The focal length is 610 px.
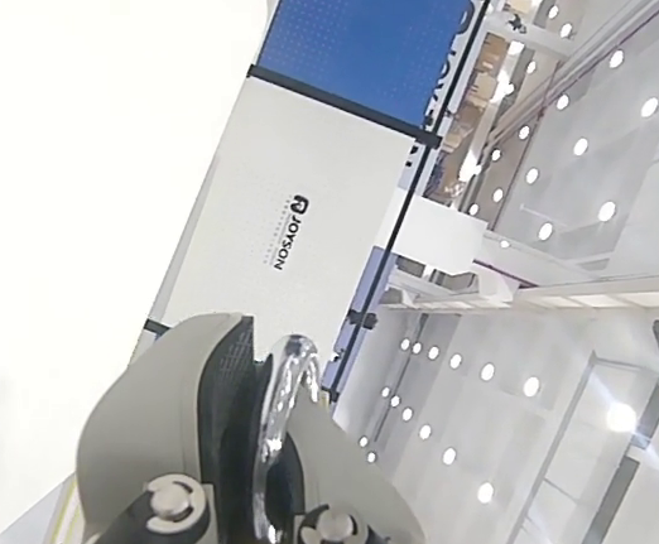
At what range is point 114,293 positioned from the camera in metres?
0.564

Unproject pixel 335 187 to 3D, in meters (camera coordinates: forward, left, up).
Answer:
(3.202, -0.024, 0.421)

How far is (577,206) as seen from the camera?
10.752 metres

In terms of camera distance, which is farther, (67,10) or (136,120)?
(136,120)

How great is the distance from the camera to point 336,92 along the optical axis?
3.220 meters

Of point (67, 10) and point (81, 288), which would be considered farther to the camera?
point (81, 288)

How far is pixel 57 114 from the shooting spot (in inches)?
13.11

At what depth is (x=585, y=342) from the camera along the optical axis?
10034 mm

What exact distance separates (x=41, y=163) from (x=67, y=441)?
1.261 feet

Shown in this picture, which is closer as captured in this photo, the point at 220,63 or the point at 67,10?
the point at 67,10

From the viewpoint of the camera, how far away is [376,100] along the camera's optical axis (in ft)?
10.531

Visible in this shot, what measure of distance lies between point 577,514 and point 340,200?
8241 millimetres

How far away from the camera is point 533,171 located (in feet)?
39.291

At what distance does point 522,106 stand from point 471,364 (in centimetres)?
492.2

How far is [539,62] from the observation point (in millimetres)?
12189

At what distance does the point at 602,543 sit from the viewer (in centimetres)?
867.0

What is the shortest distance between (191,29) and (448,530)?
1157.6 centimetres

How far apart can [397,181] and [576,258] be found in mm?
8184

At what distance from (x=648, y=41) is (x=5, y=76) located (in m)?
11.874

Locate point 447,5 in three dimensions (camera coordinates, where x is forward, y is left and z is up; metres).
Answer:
(3.215, -0.563, 1.275)

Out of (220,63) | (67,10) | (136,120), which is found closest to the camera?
(67,10)

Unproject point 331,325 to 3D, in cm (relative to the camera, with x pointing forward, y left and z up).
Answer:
(316.6, -1.0, -27.6)

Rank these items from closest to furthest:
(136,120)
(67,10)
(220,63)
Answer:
(67,10)
(136,120)
(220,63)
